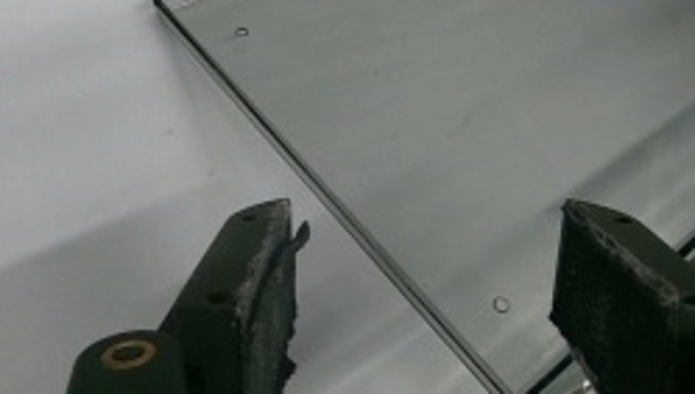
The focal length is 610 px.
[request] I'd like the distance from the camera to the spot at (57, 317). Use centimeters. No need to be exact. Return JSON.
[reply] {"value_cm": 12}
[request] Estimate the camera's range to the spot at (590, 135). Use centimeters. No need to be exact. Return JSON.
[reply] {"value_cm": 18}
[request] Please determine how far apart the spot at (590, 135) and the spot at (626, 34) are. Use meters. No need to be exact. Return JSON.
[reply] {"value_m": 0.05}
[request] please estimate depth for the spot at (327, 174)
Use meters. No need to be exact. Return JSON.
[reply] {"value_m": 0.15}
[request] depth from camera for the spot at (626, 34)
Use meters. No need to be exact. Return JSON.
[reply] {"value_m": 0.20}
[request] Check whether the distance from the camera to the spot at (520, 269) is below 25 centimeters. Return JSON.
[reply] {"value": true}
